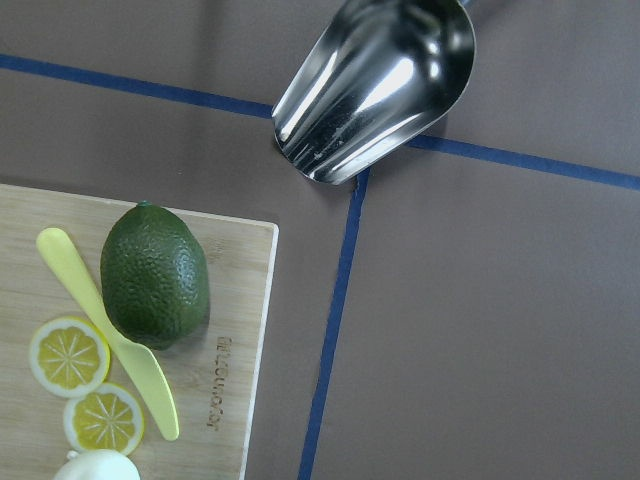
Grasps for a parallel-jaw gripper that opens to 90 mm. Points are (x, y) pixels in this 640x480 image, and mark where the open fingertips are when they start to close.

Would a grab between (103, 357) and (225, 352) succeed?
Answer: No

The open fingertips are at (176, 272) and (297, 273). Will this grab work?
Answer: No

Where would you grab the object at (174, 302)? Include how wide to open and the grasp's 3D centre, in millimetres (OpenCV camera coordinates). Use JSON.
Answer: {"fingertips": [[95, 277], [221, 272]], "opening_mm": 81, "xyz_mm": [-106, 24, 301]}

